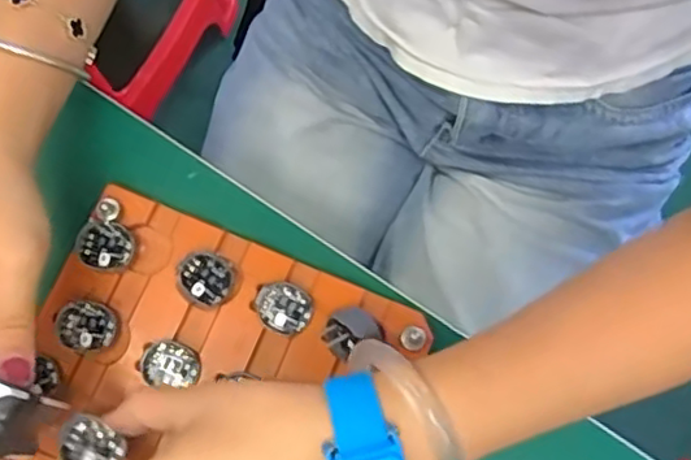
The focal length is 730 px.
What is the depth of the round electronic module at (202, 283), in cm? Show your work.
Edge pixels: (176, 280), (236, 280)
True size ~ 3.0 cm
Apparent size = 236 - 176 = 60 px
Depth = focal length * true size / apparent size = 730 * 3.0 / 60 = 36.5 cm
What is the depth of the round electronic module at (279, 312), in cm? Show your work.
Edge pixels: (252, 307), (314, 307)
True size ~ 3.2 cm
Apparent size = 314 - 252 = 62 px
Depth = focal length * true size / apparent size = 730 * 3.2 / 62 = 37.7 cm
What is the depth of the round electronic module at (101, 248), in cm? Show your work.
Edge pixels: (74, 246), (136, 245)
True size ~ 3.2 cm
Apparent size = sqrt((136 - 74)**2 + (246 - 245)**2) = 62 px
Depth = focal length * true size / apparent size = 730 * 3.2 / 62 = 37.7 cm
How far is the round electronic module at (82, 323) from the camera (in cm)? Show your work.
Edge pixels: (53, 327), (119, 327)
True size ~ 3.3 cm
Apparent size = 119 - 53 = 66 px
Depth = focal length * true size / apparent size = 730 * 3.3 / 66 = 36.5 cm
